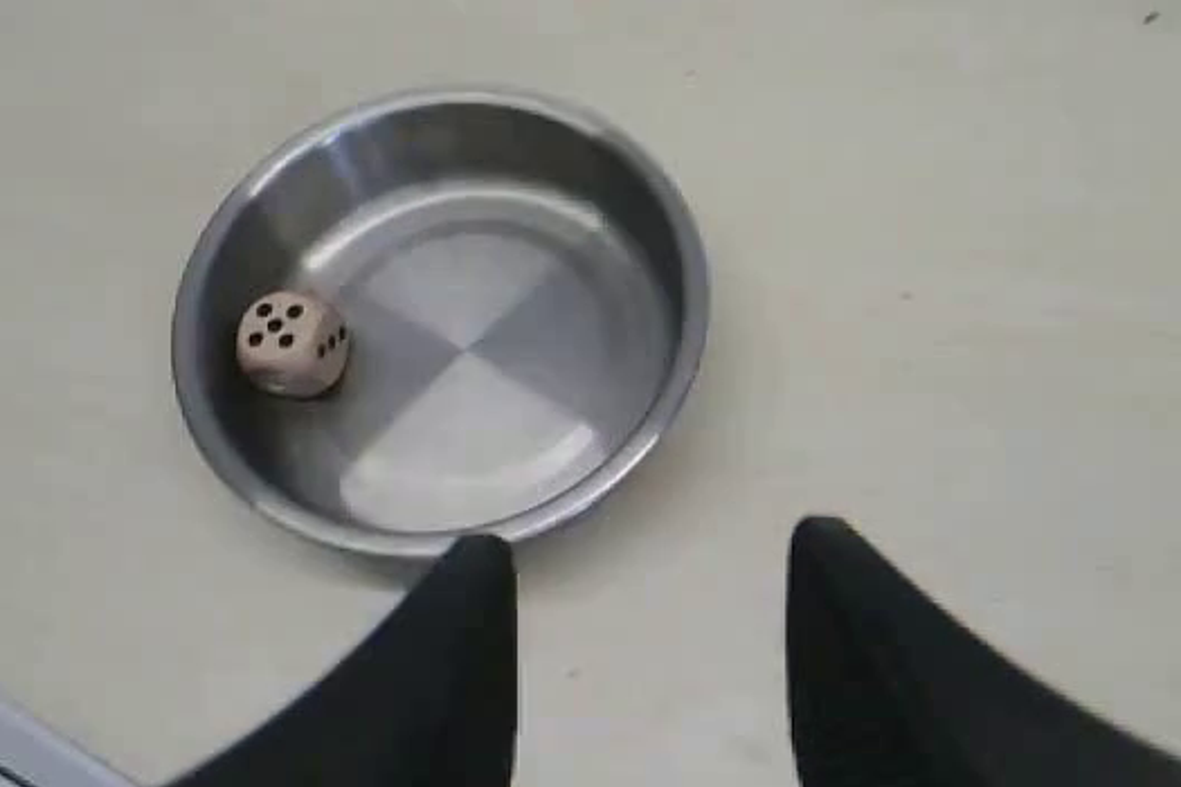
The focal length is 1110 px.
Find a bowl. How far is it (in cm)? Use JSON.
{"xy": [507, 257], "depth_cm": 42.4}
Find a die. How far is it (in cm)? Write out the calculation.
Pixel: (291, 338)
Opposite edges: (237, 344), (347, 344)
Apparent size = 347 - 237 = 110 px
Actual size ~ 3.7 cm
Distance from the camera = focal length * actual size / apparent size = 1110 * 3.7 / 110 = 37.3 cm
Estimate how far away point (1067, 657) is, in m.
0.34
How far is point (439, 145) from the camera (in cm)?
42.3
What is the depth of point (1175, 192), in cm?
41.3
